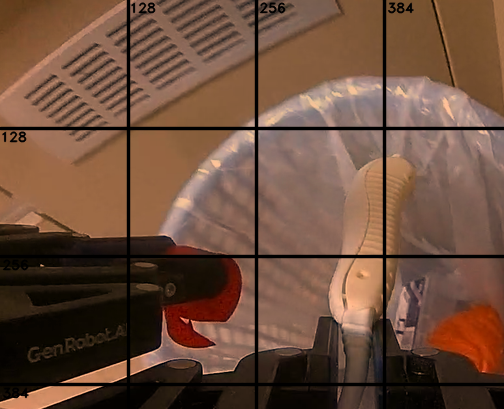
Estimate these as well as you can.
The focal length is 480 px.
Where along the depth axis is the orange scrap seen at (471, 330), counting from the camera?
Judging by eye, the orange scrap seen at (471, 330) is 30.7 centimeters from the camera.
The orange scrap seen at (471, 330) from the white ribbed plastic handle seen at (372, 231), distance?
The distance separating the orange scrap seen at (471, 330) and the white ribbed plastic handle seen at (372, 231) is roughly 20.7 centimeters.
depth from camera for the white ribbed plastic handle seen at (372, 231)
Relative to the camera, the white ribbed plastic handle seen at (372, 231) sits at a depth of 15.1 centimeters.
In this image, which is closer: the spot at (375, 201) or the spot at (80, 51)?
For the spot at (375, 201) versus the spot at (80, 51), closer to the camera is the spot at (375, 201).
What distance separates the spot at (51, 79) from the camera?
The z-distance from the camera to the spot at (51, 79) is 29.1 centimeters.
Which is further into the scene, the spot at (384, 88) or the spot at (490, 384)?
Of the two, the spot at (384, 88) and the spot at (490, 384), the farther is the spot at (384, 88).
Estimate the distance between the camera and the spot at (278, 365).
In camera coordinates, the spot at (278, 365) has a depth of 9.2 centimeters.
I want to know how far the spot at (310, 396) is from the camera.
The camera sees the spot at (310, 396) at a depth of 8.9 centimeters.
